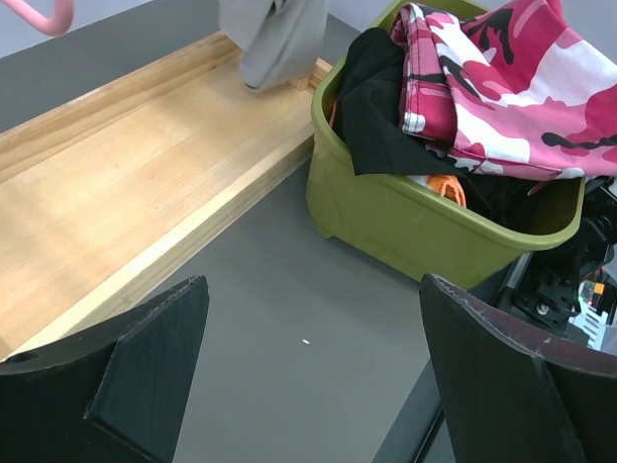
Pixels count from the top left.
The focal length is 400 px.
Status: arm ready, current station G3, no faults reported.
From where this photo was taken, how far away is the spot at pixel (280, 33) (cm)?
Roughly 45.0 centimeters
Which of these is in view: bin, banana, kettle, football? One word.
Bin
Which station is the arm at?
Station G3
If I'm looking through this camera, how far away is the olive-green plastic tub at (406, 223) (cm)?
Roughly 38.0 centimeters
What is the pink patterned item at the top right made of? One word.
Fabric
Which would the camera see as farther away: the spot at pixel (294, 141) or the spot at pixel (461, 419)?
The spot at pixel (294, 141)
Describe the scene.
An olive-green plastic bin filled with cloth, including a pink camouflage-patterned piece and a black one, sits on a grey surface. To its left is a shallow light-wood tray with a grey item over its far end. Two dark gripper fingers reach in from the bottom of the picture.
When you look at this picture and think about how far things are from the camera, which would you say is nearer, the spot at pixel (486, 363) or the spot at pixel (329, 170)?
The spot at pixel (486, 363)
